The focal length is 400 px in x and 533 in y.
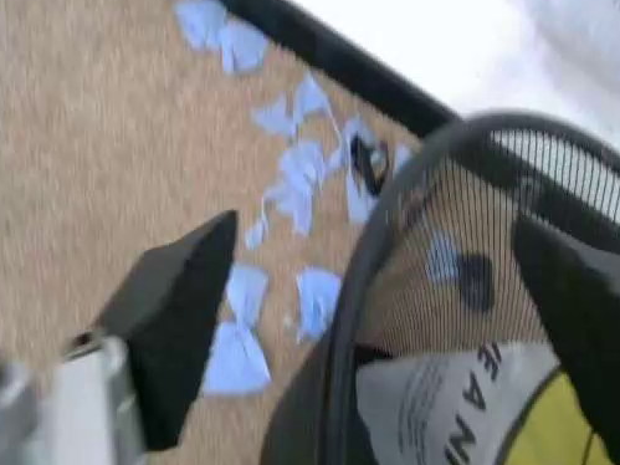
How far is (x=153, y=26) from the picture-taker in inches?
18.18

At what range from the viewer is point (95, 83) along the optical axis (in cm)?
42.4

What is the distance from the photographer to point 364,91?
50.1 centimetres

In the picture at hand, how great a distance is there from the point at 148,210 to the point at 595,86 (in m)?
0.468

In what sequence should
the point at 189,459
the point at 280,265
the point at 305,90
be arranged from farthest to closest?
the point at 305,90 → the point at 280,265 → the point at 189,459

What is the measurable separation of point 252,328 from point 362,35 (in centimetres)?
27.8

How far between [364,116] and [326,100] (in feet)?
0.168

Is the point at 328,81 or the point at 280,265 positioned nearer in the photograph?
the point at 280,265

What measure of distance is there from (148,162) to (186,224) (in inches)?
2.45

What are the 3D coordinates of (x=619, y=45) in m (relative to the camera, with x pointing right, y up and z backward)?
(0.252, 0.114, -0.306)

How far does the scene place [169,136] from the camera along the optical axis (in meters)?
0.429

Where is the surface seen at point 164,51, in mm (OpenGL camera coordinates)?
(-159, 150, -457)

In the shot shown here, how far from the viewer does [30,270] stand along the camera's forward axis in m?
0.358

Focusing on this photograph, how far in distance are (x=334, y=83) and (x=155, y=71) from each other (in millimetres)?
206

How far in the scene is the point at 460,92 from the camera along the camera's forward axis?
0.469m

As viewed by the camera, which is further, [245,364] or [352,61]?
[352,61]

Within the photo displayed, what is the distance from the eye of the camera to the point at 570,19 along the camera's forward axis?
309mm

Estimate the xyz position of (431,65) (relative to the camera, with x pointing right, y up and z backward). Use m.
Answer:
(0.143, 0.145, -0.458)

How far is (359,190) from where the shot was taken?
46.9cm

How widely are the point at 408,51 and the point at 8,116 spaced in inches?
15.94

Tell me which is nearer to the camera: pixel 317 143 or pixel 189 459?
pixel 189 459

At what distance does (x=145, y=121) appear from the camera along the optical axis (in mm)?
427

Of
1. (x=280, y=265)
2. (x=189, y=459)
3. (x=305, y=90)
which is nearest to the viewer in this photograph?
(x=189, y=459)
